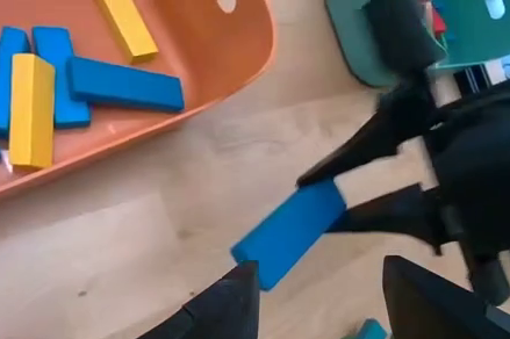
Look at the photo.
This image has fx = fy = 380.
the held bar at [289, 232] range from camera:
22.0 cm
the held bar at [289, 232] sideways distance from gripper:
left 0.5 cm
